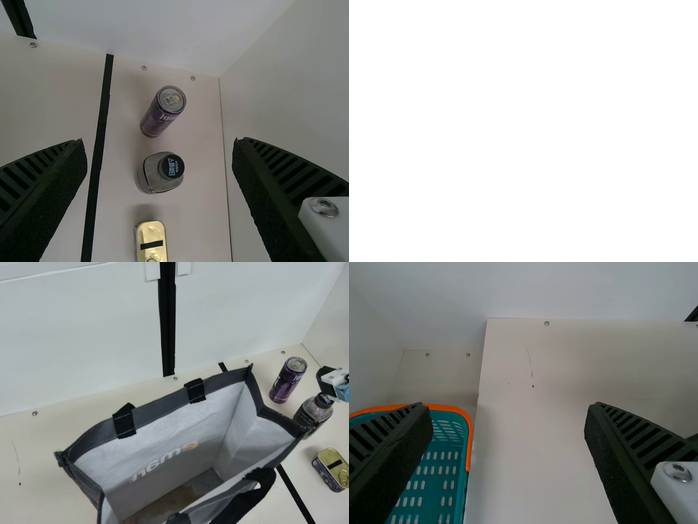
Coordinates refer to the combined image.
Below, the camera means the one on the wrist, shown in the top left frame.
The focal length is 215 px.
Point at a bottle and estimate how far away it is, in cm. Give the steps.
Location: (151, 179)
Endpoints: (160, 152), (160, 192)
Apparent span = 192 − 152 = 40 px
True span ≈ 6.7 cm
Depth = focal length × true span / apparent span = 215 × 6.7 / 40 = 36.0 cm
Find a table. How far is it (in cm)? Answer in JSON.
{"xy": [193, 221], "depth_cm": 47.9}
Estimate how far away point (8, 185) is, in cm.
7.3
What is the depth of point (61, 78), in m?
0.48
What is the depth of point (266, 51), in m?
0.46
